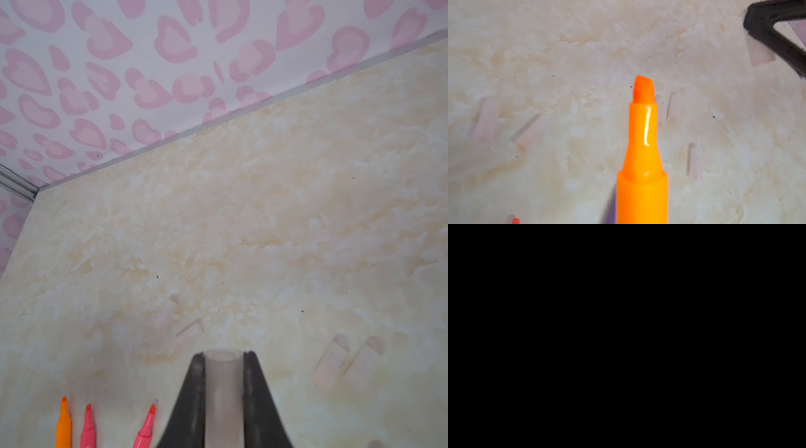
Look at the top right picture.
I want to know how far the point at [565, 209] is from the camera. [centimeters]

~24.1 centimeters

Has the point at [782, 203] got more than 48 centimeters of space between it and the camera? Write 1 for yes and 0 for no.

0

In this image, which is closer: the point at [580, 208] or the point at [573, 21]?

The point at [580, 208]

Measured from the camera, is the point at [558, 209] farther than the point at [567, 85]? Write 1 for yes and 0 for no.

0

